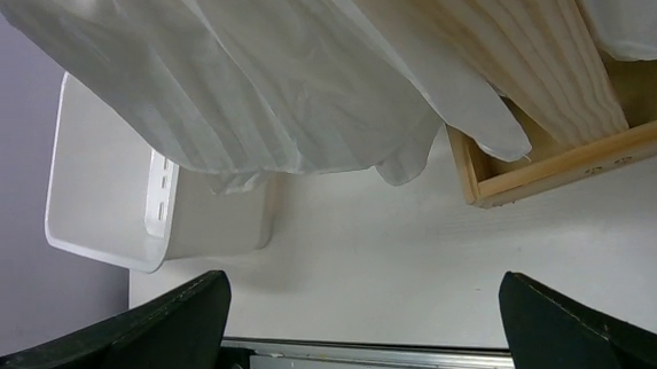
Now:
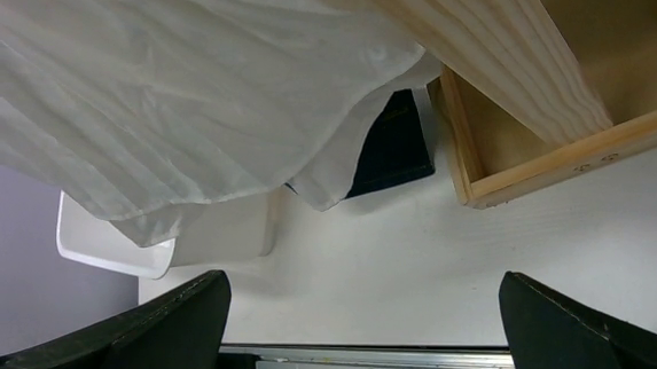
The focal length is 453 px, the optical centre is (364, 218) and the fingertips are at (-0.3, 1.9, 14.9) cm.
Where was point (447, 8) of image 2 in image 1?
[481, 4]
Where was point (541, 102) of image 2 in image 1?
[562, 104]
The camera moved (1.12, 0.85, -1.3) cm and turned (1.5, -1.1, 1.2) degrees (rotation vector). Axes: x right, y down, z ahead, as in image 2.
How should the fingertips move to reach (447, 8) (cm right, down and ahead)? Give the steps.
Same point in image 1: (481, 4)
Lens distortion: small
Corrected for the turn = (481, 4) rotated by (-1.5, 1.1, -1.2) degrees = (484, 15)
Shift in x = 484 - 447 = 37 px
Pixels from centre = 484 - 364 = 120 px
Depth = (focal length * move right - pixels from centre * move ahead) / shift = (453 * 1.12 - 120 * (-1.3)) / 37 = (507.36 - (-156)) / 37 = 663.36 / 37 = 17.9 cm
Right of the camera = (x - centre x) * depth / focal length = (447 - 364) * 17.9 / 453 = 3.3 cm
Down from the camera = (y - centre y) * depth / focal length = (8 - 218) * 17.9 / 453 = -8.3 cm
Offset = (right, down, depth) - fingertips = (3.3, -8.3, 17.9) - (-0.3, 1.9, 14.9) = (3.6, -10.2, 3.0) cm
If I closed now, would that point be between the fingertips? no
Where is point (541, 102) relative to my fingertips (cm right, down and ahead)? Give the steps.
Same point in image 1: (562, 104)
Lens distortion: small
Corrected for the turn = (562, 104) rotated by (-1.5, 1.1, -1.2) degrees = (569, 111)
Shift in x = 569 - 541 = 28 px
Pixels from centre = 569 - 364 = 205 px
Depth = (focal length * move right - pixels from centre * move ahead) / shift = (453 * 1.12 - 205 * (-1.3)) / 28 = (507.36 - (-266.5)) / 28 = 773.86 / 28 = 27.6 cm
Right of the camera = (x - centre x) * depth / focal length = (541 - 364) * 27.6 / 453 = 10.8 cm
Down from the camera = (y - centre y) * depth / focal length = (102 - 218) * 27.6 / 453 = -7.1 cm
Offset = (right, down, depth) - fingertips = (10.8, -7.1, 27.6) - (-0.3, 1.9, 14.9) = (11.1, -9.0, 12.7) cm
If I closed now, would that point be between the fingertips? no
